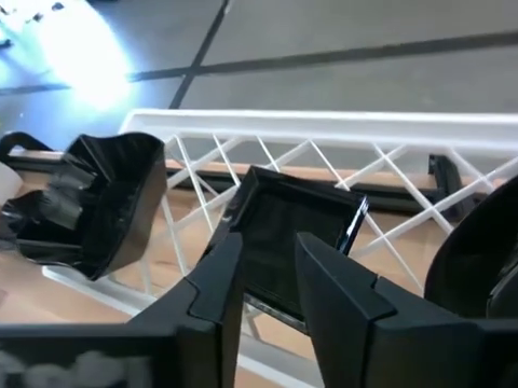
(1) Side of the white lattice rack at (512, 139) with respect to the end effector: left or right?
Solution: In the photo, the white lattice rack is found to the right of the gripper.
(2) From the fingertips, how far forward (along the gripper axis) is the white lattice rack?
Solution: Only counting the approach direction, the white lattice rack is forward of the fingertip plane by 5.4cm.
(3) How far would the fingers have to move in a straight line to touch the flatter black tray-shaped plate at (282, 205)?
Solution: Distance from the claw tips to the flatter black tray-shaped plate at (282, 205) is estimated at 6.6cm.
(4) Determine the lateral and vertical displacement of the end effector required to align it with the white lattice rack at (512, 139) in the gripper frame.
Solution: The in-plane displacement from the gripper axis to the white lattice rack at (512, 139) amounts to 10.6cm to the right and 2.4cm up.
